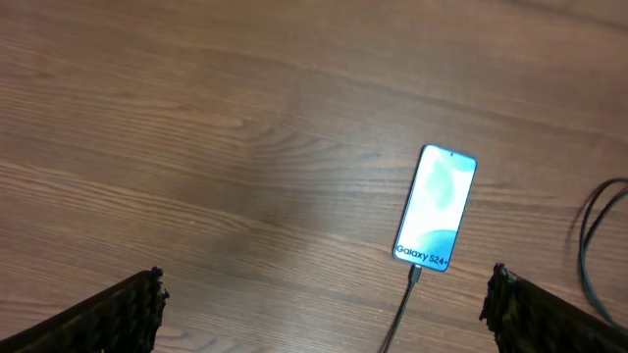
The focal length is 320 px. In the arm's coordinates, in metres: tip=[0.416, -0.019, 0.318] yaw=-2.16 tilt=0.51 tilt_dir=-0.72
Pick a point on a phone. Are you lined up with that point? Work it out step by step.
Phone: at (445, 170)
Where the gripper would land: (295, 214)
Error right in the picture ~ 0.197 m
Error up in the picture ~ 0.061 m
Picture right, in the arm's axes = (cos(yaw), sin(yaw)) = (cos(-2.16), sin(-2.16)) = (-0.556, -0.831)
Picture up, in the arm's axes = (-sin(yaw), cos(yaw)) = (0.831, -0.556)
Move = error right * picture right + error up * picture up = 0.197 * (-0.556, -0.831) + 0.061 * (0.831, -0.556) = (-0.059, -0.198) m
Target = tip + move = (0.416, -0.019) + (-0.059, -0.198) = (0.357, -0.217) m
Length of the move = sqrt((-0.059)**2 + (-0.198)**2) = 0.207 m
Lined up (within 0.02 m)? 0.207 >= 0.02, so no
